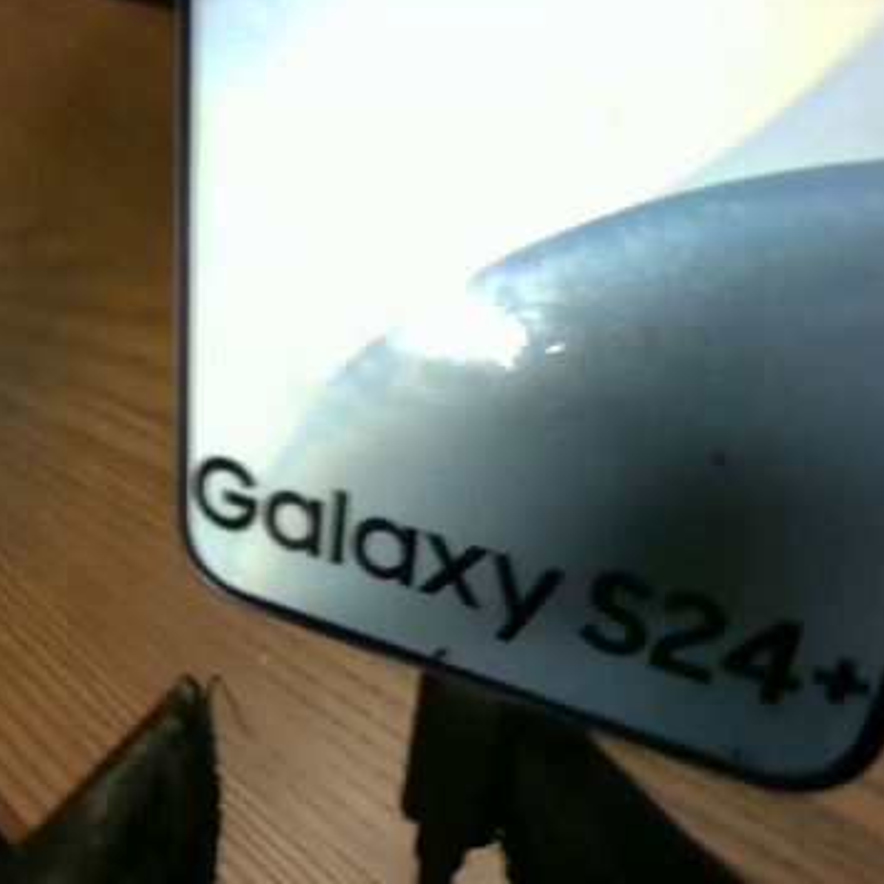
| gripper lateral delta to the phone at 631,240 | right by 0.02 m |
